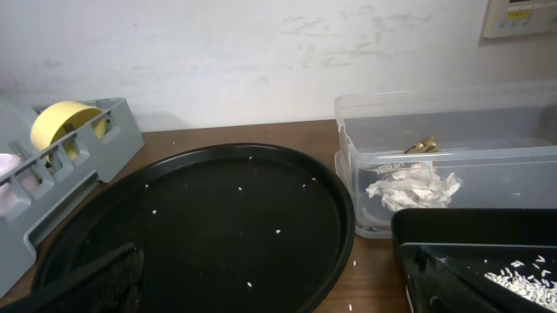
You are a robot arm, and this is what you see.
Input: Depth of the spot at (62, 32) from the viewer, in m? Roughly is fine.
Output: about 0.58 meters
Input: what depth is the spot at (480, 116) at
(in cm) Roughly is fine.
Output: about 44 centimeters
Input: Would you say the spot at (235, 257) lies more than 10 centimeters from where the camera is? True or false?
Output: true
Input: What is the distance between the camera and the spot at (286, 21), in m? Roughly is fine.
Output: about 0.54 meters
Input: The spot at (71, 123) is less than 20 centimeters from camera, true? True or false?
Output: false
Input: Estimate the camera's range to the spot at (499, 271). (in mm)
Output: about 263 millimeters
